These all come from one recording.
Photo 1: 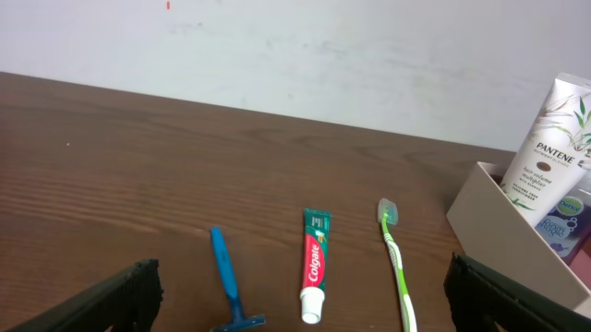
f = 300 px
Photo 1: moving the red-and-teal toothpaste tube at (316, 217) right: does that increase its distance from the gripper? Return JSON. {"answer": true}
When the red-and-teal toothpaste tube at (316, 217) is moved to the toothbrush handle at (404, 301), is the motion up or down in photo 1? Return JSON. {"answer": "down"}
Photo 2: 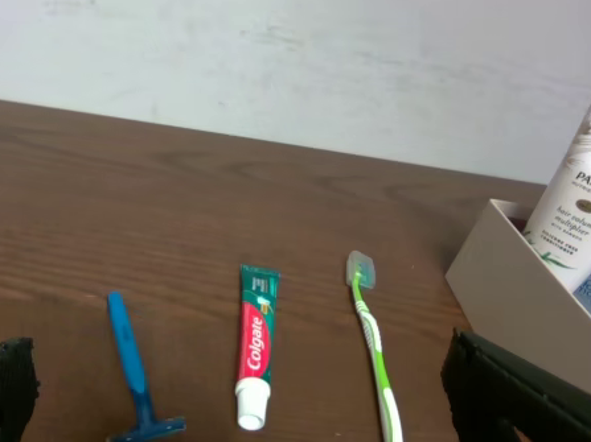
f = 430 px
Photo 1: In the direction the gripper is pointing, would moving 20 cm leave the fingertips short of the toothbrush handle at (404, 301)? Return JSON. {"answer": false}
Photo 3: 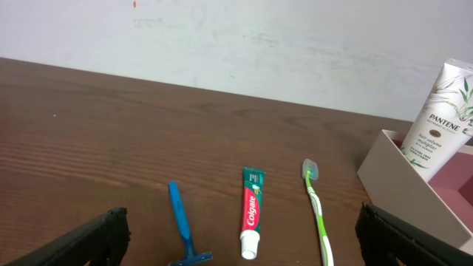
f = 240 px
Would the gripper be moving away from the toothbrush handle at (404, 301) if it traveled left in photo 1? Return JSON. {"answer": true}
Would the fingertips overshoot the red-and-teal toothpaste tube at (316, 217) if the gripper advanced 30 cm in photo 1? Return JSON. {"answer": true}
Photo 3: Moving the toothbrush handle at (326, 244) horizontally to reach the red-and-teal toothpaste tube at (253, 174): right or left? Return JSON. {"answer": "left"}
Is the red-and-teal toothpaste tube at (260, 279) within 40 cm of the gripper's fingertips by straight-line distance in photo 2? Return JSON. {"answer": true}
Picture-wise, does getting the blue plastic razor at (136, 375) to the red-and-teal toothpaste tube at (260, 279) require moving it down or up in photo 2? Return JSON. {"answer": "up"}
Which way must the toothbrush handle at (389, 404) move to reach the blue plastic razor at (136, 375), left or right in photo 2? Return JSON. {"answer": "left"}
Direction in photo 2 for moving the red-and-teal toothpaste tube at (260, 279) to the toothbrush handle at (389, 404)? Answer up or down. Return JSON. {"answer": "down"}
